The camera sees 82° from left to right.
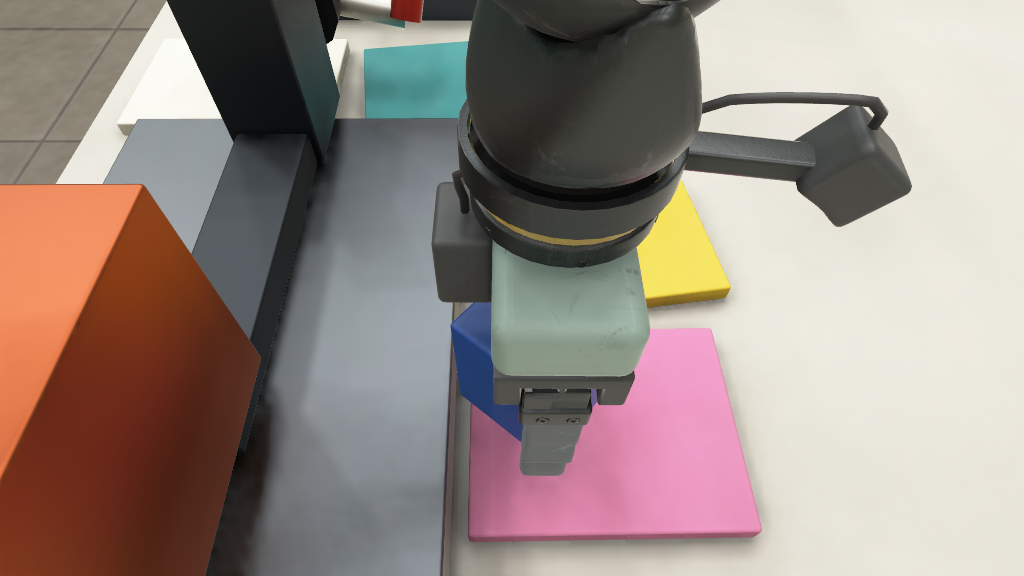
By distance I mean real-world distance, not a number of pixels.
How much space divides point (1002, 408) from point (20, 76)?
2608mm

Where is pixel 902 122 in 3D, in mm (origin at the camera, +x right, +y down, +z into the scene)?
(360, -152, 544)

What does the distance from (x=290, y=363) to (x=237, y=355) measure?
0.191 ft

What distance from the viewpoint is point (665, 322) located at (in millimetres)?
413

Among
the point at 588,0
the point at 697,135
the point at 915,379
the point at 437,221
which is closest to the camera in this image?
the point at 588,0

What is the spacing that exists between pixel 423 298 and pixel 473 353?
119 millimetres

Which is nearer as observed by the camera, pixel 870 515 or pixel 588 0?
pixel 588 0

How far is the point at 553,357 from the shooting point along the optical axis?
0.179 m

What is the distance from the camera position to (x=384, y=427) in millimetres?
323

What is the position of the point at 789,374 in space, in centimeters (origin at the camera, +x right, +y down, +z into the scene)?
(18.3, 5.7, 39.1)

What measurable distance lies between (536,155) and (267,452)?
9.84 inches

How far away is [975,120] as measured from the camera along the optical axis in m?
0.547

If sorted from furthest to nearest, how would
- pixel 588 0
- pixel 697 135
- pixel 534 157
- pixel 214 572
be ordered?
1. pixel 214 572
2. pixel 697 135
3. pixel 534 157
4. pixel 588 0

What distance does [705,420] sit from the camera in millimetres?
356

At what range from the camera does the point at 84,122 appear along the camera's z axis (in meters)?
1.817

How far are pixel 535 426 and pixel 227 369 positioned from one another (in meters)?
0.154

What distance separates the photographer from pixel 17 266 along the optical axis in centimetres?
19.1

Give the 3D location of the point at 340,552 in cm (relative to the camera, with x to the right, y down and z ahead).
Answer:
(-8.3, 12.8, 28.6)

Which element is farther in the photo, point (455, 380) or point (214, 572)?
point (455, 380)

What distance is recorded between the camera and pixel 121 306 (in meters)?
0.200

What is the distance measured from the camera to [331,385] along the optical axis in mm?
337

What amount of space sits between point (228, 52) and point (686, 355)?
1.125ft

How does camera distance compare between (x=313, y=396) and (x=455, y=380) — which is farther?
(x=455, y=380)
